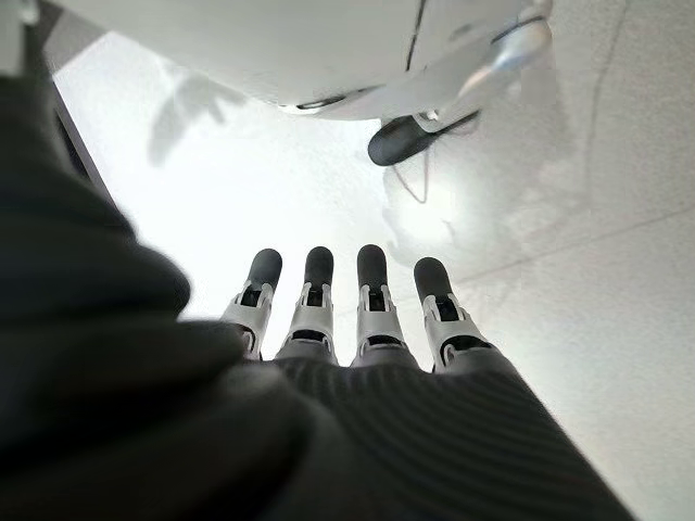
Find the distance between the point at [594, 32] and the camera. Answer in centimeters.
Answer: 49.0 cm
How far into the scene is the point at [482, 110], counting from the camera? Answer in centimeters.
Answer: 54.5 cm
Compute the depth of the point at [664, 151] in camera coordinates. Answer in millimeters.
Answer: 506 mm
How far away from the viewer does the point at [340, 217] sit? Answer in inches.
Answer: 24.9 in
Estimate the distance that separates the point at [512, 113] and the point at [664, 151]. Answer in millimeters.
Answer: 248 mm
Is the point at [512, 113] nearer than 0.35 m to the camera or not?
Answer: no
